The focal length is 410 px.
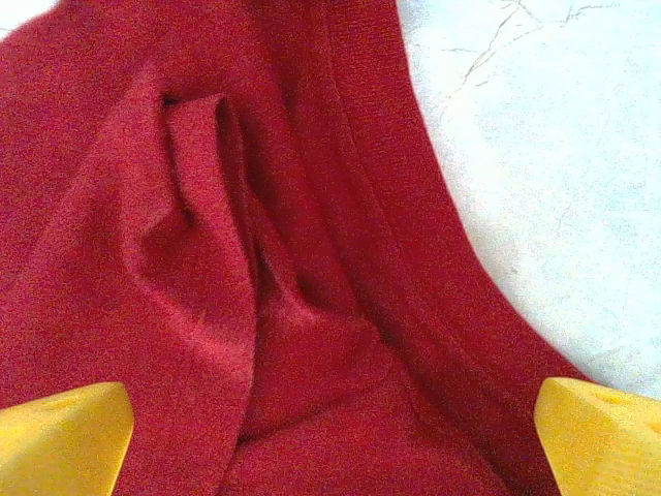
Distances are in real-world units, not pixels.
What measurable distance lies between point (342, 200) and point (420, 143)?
2.8 cm

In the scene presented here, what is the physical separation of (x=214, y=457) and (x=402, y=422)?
0.059 metres

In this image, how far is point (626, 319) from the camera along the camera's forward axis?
0.123 m

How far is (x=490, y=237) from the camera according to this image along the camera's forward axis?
4.77 inches

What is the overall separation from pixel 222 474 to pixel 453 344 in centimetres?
8.3

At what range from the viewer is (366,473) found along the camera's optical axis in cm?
12.2

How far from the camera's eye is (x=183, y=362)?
4.99 inches

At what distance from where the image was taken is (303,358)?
0.395 ft

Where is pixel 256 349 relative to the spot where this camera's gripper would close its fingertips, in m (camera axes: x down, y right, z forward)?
(-0.005, -0.022, 0.027)

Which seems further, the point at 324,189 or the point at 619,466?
the point at 324,189

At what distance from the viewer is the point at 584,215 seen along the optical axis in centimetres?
11.7

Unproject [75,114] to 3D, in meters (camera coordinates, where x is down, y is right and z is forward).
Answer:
(-0.041, -0.076, 0.123)

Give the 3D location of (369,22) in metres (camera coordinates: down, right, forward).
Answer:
(-0.061, 0.012, 0.109)

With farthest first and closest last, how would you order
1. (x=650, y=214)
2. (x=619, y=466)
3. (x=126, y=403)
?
(x=650, y=214) → (x=126, y=403) → (x=619, y=466)

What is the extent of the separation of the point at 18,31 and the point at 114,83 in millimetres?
32

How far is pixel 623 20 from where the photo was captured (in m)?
0.105

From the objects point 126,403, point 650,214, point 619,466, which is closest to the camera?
point 619,466

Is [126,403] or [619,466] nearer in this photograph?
[619,466]

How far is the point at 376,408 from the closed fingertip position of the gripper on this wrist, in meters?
0.036

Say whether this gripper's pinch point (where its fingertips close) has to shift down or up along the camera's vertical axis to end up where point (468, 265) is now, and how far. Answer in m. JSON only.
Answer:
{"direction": "up", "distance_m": 0.030}

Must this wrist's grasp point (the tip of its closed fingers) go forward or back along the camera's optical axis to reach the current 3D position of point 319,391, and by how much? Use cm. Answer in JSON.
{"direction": "forward", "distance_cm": 3.1}

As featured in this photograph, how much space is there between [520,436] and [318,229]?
9.2 centimetres

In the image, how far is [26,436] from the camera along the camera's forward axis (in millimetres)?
68

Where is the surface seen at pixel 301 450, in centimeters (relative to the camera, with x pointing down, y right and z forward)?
(6.1, -0.8, 12.4)

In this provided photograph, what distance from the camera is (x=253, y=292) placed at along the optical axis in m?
0.116

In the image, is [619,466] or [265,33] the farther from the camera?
[265,33]

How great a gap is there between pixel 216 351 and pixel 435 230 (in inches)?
2.95
